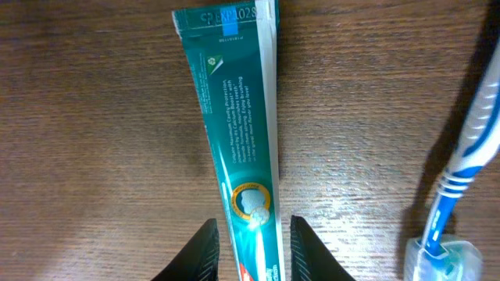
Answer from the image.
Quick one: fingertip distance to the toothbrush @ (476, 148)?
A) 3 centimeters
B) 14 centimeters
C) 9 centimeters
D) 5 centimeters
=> C)
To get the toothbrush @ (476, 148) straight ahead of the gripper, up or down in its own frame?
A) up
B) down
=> A)
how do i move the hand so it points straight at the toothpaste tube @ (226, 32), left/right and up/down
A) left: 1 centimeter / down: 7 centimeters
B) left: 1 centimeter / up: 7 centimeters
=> B)
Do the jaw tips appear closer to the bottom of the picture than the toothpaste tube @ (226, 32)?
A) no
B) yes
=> B)
